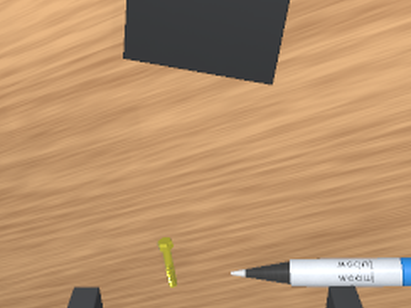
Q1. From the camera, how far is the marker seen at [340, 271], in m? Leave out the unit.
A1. 0.317

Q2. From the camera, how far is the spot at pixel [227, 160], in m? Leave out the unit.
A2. 0.311

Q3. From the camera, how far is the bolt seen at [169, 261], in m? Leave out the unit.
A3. 0.345

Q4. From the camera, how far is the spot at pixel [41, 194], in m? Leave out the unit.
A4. 0.346

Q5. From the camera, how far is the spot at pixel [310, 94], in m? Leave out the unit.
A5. 0.284

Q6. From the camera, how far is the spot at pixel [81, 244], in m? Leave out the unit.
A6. 0.360

